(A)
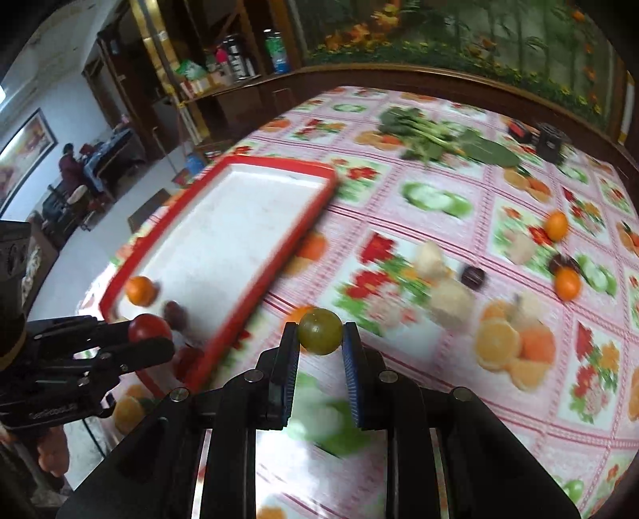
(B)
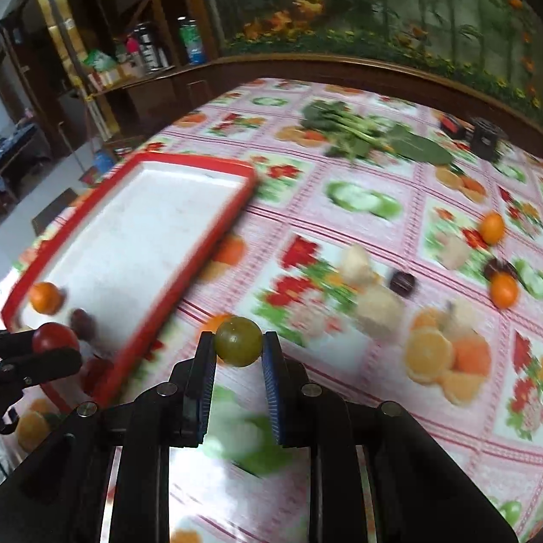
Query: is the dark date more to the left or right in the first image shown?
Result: Right
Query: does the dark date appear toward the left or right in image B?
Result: Right
